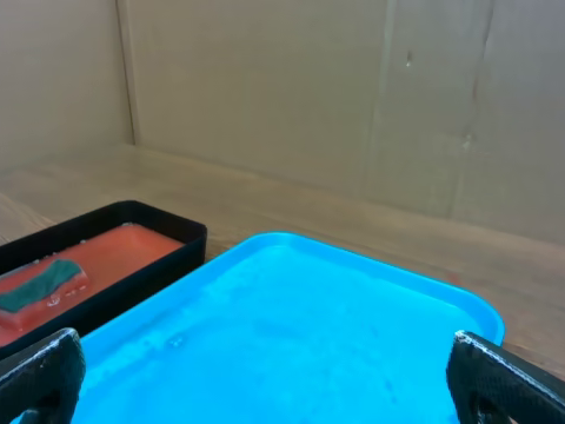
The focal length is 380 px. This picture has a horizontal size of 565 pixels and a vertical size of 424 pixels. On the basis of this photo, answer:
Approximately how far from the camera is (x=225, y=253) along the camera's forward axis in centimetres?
46.6

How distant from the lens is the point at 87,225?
0.520 metres

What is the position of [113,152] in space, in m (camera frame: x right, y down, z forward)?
(-0.435, -0.153, 0.961)

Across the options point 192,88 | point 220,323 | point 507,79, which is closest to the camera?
point 220,323

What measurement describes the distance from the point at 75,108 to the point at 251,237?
69.7 centimetres

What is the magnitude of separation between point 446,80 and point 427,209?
0.192 m

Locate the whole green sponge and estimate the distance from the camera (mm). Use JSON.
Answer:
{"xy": [39, 286], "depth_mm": 392}

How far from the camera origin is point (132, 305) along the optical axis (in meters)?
0.389

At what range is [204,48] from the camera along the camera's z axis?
780 millimetres

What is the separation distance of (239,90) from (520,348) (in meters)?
0.625

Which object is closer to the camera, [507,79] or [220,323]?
[220,323]

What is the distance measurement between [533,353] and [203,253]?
344mm

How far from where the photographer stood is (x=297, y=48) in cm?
65.9

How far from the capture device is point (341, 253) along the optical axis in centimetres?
47.8

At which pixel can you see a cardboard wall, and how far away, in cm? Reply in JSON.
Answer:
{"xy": [301, 95], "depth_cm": 68.3}

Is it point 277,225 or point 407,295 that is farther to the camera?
point 277,225

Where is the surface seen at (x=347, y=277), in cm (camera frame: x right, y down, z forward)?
(7.6, 7.6, 44.9)

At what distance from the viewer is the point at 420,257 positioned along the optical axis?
494 mm

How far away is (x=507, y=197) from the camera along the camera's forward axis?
544 mm
